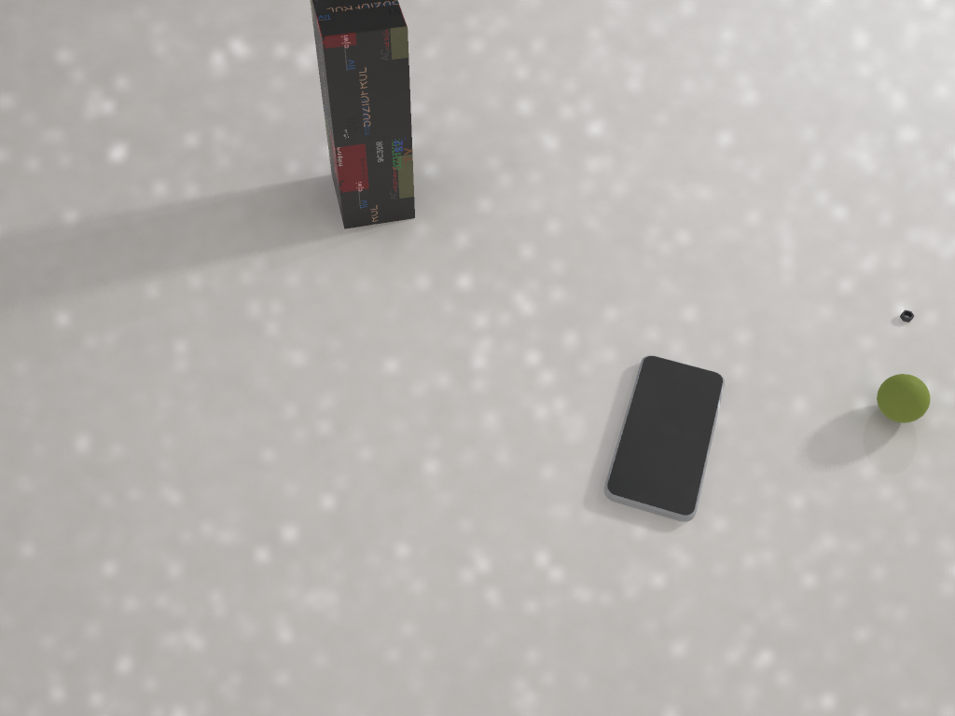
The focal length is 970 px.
the box @ 366,107 depth (from camera):
0.826 m
real distance the box @ 366,107 to the ball @ 903,398:
0.499 m
closer: the surface at 417,140 or the ball @ 903,398:
the ball @ 903,398
the phone @ 666,438 distance from viewpoint:
0.774 m
camera proximity the surface at 402,166 vs the surface at 488,505:
the surface at 488,505
distance from camera to the surface at 250,662:
0.661 m
depth of the surface at 393,110:
0.834 m
the surface at 366,32 z-depth:
0.771 m
